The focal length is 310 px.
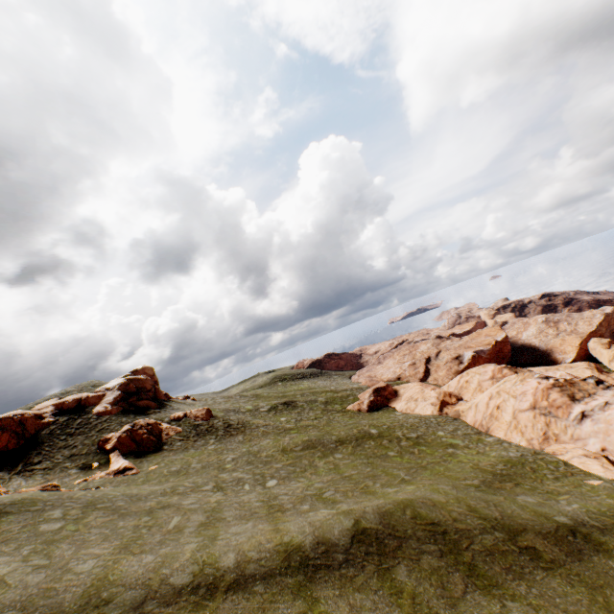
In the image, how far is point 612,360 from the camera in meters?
56.3

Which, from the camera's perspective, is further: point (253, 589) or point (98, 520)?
point (98, 520)

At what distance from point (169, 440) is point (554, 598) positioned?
116 ft

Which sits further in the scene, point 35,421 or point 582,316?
point 582,316

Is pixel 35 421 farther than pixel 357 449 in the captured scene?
Yes

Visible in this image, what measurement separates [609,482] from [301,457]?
22.9 m

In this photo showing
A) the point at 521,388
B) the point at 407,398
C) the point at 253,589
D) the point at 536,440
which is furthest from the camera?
the point at 407,398

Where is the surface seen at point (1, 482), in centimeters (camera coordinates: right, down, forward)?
(-2804, 1607, 2817)

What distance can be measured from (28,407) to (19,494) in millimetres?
29058

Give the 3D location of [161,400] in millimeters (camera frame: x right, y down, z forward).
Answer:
(-22370, 14396, 47250)

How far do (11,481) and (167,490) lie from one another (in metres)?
18.7

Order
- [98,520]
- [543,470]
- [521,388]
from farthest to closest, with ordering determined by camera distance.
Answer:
[521,388] > [543,470] > [98,520]

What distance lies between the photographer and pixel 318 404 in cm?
5375

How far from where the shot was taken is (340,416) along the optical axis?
46.1 metres

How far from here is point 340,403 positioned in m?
54.2

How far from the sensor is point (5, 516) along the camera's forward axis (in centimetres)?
1524

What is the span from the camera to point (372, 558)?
39.5 ft

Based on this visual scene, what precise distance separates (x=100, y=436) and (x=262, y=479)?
74.4ft

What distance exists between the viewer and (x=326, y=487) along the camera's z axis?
21.3 m

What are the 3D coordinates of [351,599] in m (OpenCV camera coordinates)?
(1.50, 9.84, 10.34)

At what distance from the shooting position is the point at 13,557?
479 inches

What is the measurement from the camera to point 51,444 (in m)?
33.5

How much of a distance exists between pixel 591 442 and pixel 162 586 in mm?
31317
